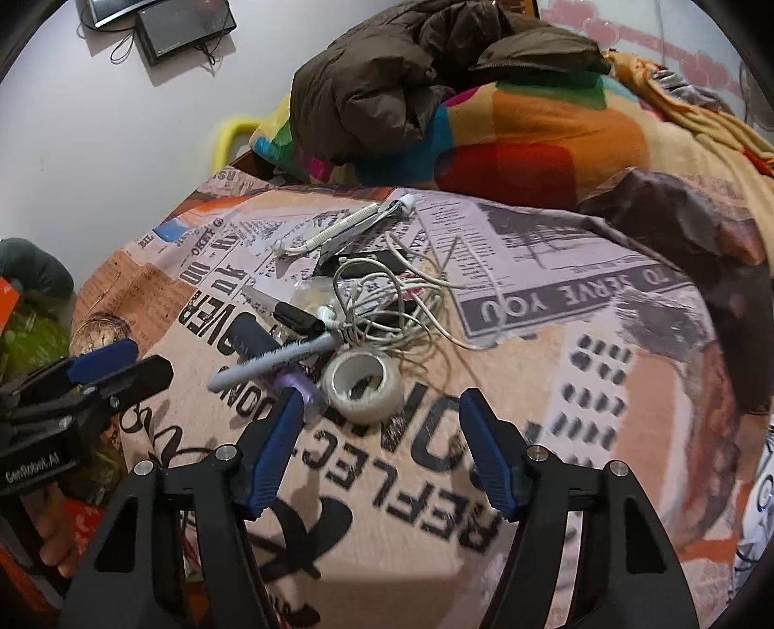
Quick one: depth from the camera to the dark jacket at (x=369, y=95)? approximately 237 millimeters
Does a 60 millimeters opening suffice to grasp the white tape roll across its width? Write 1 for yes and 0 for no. 1
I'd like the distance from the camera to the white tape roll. approximately 138 millimeters
